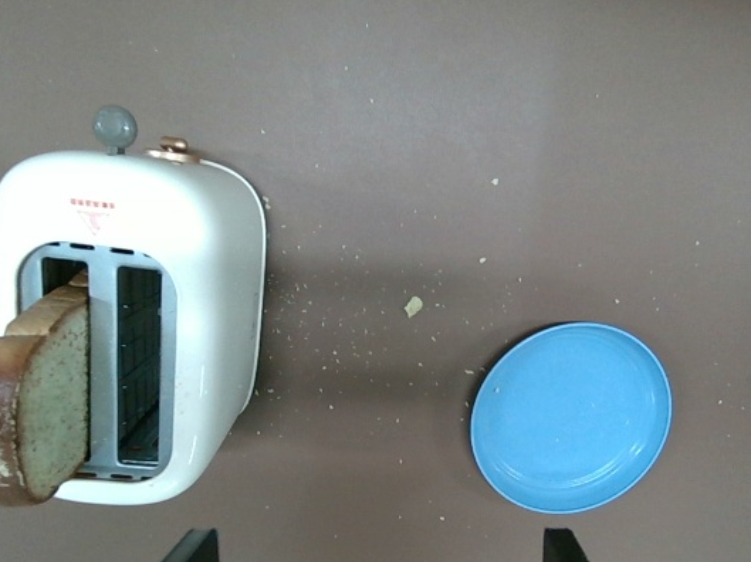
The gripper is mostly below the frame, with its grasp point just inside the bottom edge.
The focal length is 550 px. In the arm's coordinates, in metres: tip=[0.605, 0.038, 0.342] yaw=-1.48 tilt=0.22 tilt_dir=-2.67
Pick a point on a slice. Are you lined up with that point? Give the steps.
Slice: pixel (30, 396)
Where the gripper would land: (374, 292)
Error right in the picture ≈ -0.174 m
Error up in the picture ≈ 0.001 m
Picture right, in the arm's axes = (cos(yaw), sin(yaw)) = (cos(-1.48), sin(-1.48)) = (0.091, -0.996)
Picture up, in the arm's axes = (-sin(yaw), cos(yaw)) = (0.996, 0.091)
Move = error right * picture right + error up * picture up = -0.174 * (0.091, -0.996) + 0.001 * (0.996, 0.091) = (-0.015, 0.173) m
Target = tip + move = (0.605, 0.038) + (-0.015, 0.173) = (0.590, 0.211) m
Length of the move = sqrt((-0.015)^2 + 0.173^2) = 0.174 m
Lined up (within 0.02 m)? 0.174 >= 0.02, so no
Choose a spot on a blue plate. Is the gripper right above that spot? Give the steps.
Blue plate: pixel (572, 410)
Where the gripper would land: (374, 292)
Error right in the picture ≈ 0.189 m
Error up in the picture ≈ -0.125 m
Picture right, in the arm's axes = (cos(yaw), sin(yaw)) = (cos(-1.48), sin(-1.48)) = (0.091, -0.996)
Picture up, in the arm's axes = (-sin(yaw), cos(yaw)) = (0.996, 0.091)
Move = error right * picture right + error up * picture up = 0.189 * (0.091, -0.996) + (-0.125) * (0.996, 0.091) = (-0.107, -0.200) m
Target = tip + move = (0.605, 0.038) + (-0.107, -0.200) = (0.498, -0.162) m
Length of the move = sqrt((-0.107)^2 + (-0.200)^2) = 0.227 m
Lined up (within 0.02 m)? 0.227 >= 0.02, so no
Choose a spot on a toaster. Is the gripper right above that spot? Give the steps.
Toaster: pixel (162, 226)
Where the gripper would land: (374, 292)
Error right in the picture ≈ -0.119 m
Error up in the picture ≈ 0.077 m
Picture right, in the arm's axes = (cos(yaw), sin(yaw)) = (cos(-1.48), sin(-1.48)) = (0.091, -0.996)
Picture up, in the arm's axes = (-sin(yaw), cos(yaw)) = (0.996, 0.091)
Move = error right * picture right + error up * picture up = -0.119 * (0.091, -0.996) + 0.077 * (0.996, 0.091) = (0.066, 0.126) m
Target = tip + move = (0.605, 0.038) + (0.066, 0.126) = (0.671, 0.164) m
Length of the move = sqrt(0.066^2 + 0.126^2) = 0.142 m
Lined up (within 0.02 m)? 0.142 >= 0.02, so no
